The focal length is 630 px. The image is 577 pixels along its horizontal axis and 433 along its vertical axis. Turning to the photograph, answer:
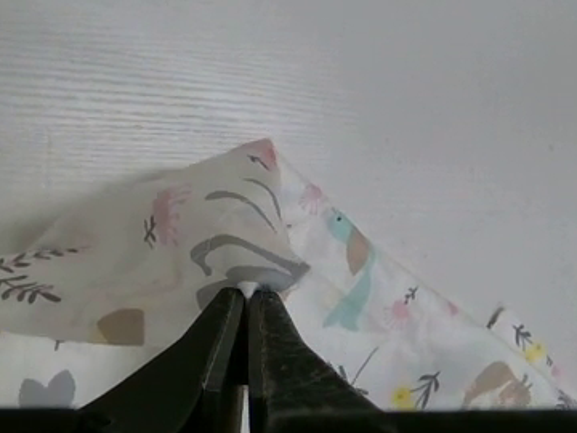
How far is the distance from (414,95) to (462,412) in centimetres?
38.6

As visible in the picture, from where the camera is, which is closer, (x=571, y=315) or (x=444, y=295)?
(x=444, y=295)

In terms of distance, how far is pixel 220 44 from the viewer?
333 mm

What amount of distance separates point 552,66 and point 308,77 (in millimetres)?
218

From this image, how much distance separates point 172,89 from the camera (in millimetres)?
318

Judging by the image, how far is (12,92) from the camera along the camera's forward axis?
27.9 centimetres

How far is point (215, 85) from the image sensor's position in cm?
33.1

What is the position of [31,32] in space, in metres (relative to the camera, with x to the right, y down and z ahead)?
(-0.117, -0.084, 0.284)

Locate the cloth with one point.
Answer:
[154,241]

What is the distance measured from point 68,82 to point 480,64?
27.6cm

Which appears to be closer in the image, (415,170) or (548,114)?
(415,170)

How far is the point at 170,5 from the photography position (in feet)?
1.045

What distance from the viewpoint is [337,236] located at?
0.368m

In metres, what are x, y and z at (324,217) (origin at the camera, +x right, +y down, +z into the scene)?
(0.021, 0.001, 0.363)

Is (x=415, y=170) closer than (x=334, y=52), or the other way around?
(x=334, y=52)

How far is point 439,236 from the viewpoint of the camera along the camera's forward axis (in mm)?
414

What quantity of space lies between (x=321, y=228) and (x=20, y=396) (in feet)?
0.592

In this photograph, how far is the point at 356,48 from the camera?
379 millimetres
